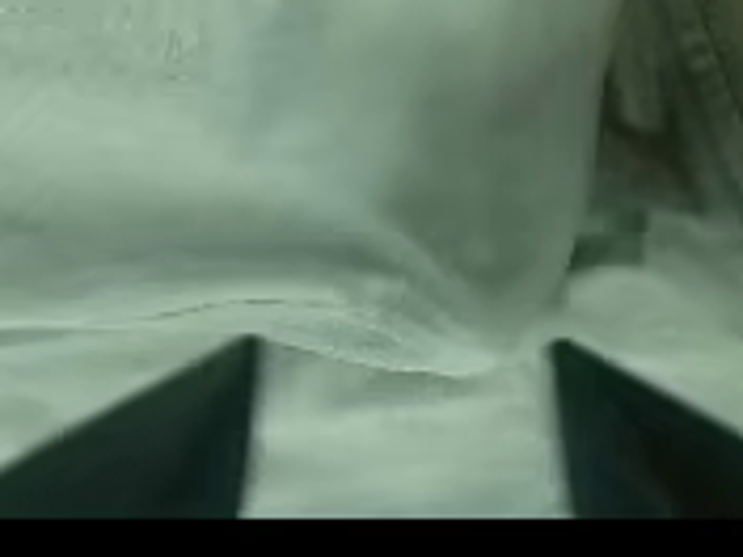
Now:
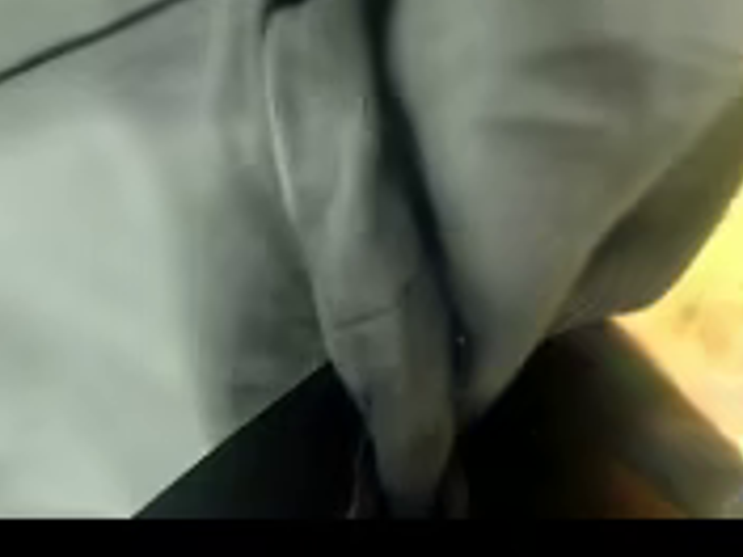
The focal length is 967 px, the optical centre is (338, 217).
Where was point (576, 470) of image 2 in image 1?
on the gripper
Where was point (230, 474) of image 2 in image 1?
on the gripper
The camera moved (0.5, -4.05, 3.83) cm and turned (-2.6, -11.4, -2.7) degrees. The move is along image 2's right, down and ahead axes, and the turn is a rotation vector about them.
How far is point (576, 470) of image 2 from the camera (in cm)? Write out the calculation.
Match in image 1: it moves with the camera, so can't triangulate
Depth by eye ≈ 11.1 cm
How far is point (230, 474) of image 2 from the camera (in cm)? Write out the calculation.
Match in image 1: it moves with the camera, so can't triangulate
Depth by eye ≈ 11.0 cm
